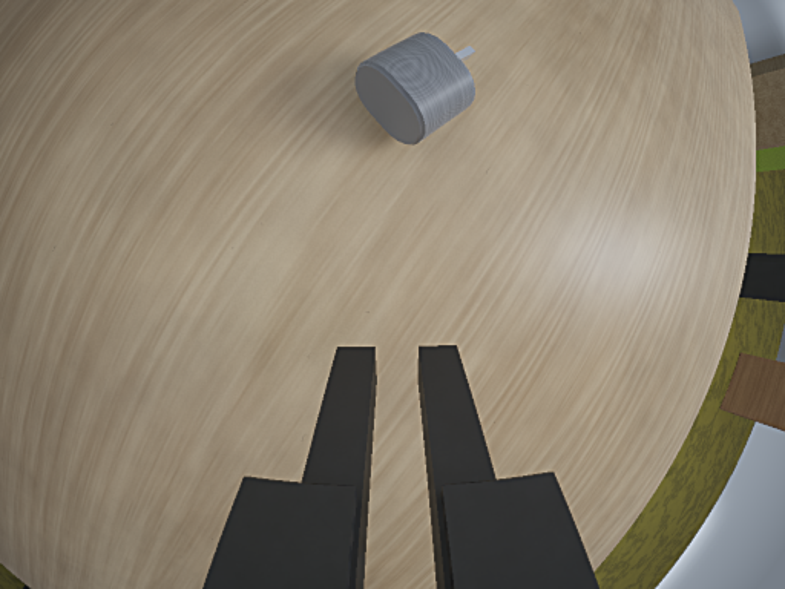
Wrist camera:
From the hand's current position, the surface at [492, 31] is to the right.
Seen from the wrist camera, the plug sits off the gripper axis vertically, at 96 millimeters up.
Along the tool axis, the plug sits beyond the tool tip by 48 millimeters.
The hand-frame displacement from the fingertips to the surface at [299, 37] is 52 millimeters to the left, 138 millimeters up and 88 millimeters forward.
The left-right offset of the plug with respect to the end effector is 8 millimeters to the right.
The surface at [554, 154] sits 166 millimeters from the gripper's fingertips.
